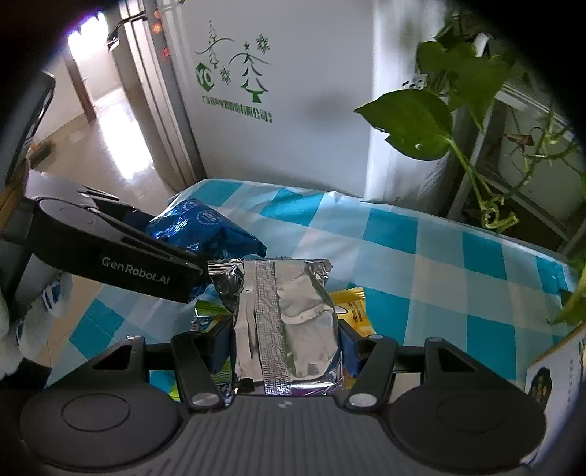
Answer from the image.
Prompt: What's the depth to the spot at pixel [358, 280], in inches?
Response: ~8.9 inches

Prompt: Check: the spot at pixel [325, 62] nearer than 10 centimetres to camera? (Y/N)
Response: N

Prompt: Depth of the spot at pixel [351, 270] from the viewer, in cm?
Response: ~23.5 centimetres

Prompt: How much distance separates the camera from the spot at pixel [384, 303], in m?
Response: ~0.208 metres

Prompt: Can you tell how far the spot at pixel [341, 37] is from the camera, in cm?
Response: ~17.9 centimetres

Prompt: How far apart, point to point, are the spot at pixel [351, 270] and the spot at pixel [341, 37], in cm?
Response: ~20.9 centimetres

